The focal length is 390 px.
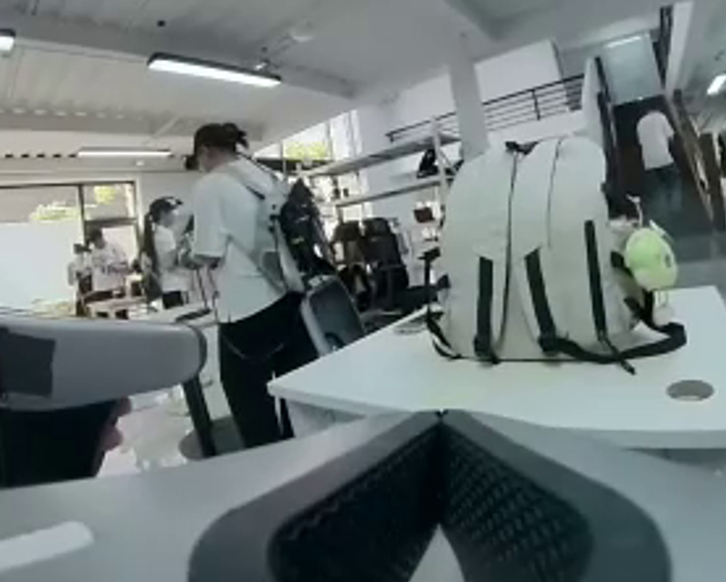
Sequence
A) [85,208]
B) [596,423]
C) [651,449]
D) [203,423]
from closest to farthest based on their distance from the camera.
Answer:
[651,449]
[596,423]
[203,423]
[85,208]

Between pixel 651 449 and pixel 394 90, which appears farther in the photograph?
pixel 394 90

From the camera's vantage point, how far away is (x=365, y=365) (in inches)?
31.56

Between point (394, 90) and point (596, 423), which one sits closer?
point (596, 423)

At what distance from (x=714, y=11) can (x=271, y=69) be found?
4607mm

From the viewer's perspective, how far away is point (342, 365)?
0.827 metres

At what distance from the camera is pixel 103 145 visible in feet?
15.072

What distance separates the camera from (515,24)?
9.749 feet

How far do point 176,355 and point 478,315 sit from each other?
549mm

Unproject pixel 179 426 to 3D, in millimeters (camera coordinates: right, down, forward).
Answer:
(-1232, 912, 2619)

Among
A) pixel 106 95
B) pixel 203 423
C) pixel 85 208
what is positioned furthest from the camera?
pixel 85 208

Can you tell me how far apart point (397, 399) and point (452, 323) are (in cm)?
18.1

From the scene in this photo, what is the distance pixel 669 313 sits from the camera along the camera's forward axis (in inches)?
19.41

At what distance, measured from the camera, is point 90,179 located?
4970 mm

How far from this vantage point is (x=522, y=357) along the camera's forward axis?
0.613 m

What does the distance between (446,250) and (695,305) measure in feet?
1.713

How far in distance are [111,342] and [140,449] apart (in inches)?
108.40

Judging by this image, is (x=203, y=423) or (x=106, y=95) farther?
(x=106, y=95)

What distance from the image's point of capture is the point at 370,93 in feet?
13.351

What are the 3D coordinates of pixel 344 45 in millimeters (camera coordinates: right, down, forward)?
(-253, -2281, 3308)

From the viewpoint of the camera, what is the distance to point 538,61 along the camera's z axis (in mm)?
4279

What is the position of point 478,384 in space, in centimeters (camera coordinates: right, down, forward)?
(17.3, 14.7, 59.2)

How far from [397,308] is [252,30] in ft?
8.785
